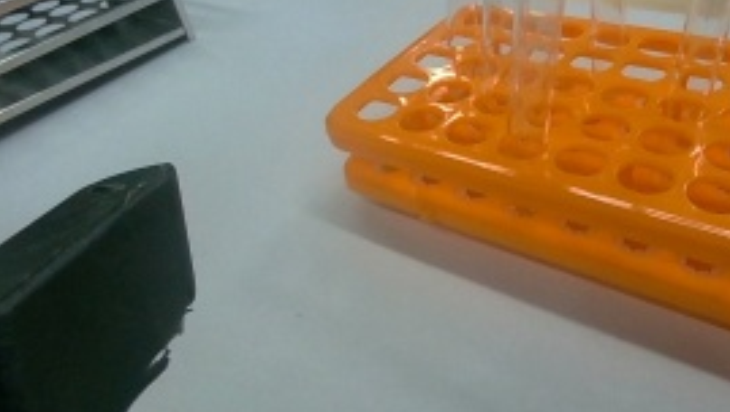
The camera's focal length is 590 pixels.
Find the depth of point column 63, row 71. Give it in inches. 15.8 in
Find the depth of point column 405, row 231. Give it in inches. 10.1 in
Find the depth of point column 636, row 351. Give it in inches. 7.4 in
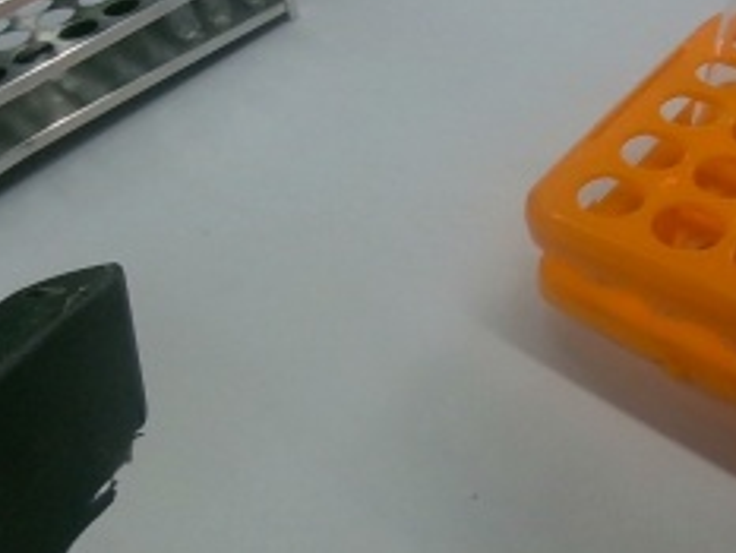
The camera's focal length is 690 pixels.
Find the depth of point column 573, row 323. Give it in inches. 8.3 in
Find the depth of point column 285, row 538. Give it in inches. 7.3 in
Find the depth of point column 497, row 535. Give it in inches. 6.8 in
